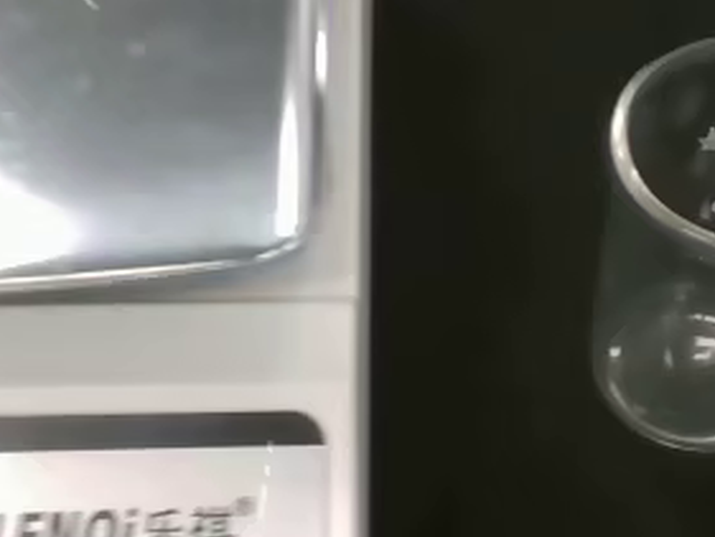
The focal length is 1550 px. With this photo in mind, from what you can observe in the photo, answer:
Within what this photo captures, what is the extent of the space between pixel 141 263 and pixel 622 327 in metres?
0.10

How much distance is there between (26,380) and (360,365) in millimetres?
58

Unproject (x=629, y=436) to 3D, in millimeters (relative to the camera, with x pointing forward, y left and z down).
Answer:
(329, -58, 36)

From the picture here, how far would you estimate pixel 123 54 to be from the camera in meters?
0.30

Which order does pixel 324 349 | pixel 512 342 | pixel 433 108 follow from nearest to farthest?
pixel 324 349 < pixel 512 342 < pixel 433 108

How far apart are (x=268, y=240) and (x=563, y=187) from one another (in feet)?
0.38

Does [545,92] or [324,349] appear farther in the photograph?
[545,92]

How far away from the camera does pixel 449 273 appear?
355 millimetres

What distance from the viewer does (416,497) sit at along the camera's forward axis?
0.32 m

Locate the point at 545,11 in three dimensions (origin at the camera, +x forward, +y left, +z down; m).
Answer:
(0.402, -0.049, -0.067)

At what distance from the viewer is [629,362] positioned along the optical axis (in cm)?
32.0

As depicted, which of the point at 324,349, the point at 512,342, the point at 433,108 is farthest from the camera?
the point at 433,108

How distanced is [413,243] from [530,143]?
0.137 ft

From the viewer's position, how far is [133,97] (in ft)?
0.97

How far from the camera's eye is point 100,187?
11.26 inches

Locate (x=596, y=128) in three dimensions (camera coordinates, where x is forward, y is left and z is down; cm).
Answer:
(37.9, -5.9, -3.5)

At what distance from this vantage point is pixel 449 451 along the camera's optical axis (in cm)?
32.8

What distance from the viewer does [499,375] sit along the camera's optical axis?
13.35 inches

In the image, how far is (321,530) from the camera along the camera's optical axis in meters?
0.27

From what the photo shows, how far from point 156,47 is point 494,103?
11.0 centimetres

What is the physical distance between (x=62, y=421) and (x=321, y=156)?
66mm

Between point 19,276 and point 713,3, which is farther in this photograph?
point 713,3

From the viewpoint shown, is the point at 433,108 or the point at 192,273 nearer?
the point at 192,273
